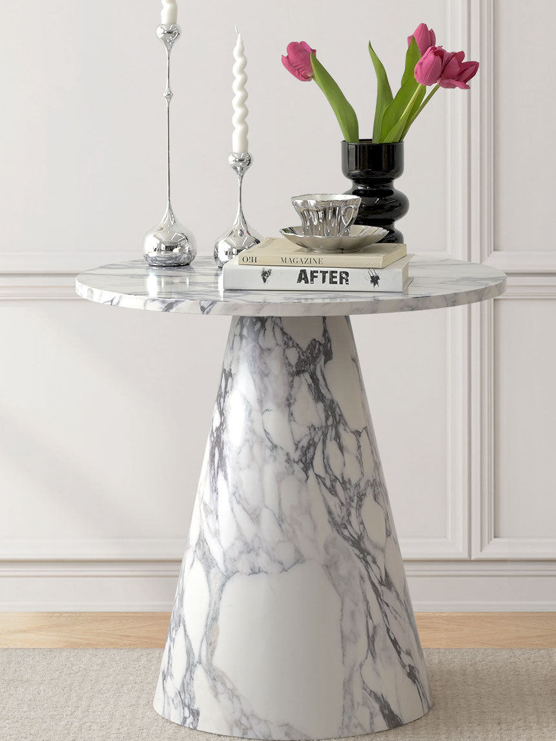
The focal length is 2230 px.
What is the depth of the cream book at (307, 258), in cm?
260.4
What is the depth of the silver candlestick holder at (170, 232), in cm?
279.5
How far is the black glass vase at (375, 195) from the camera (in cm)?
281.3
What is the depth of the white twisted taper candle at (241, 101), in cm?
277.7
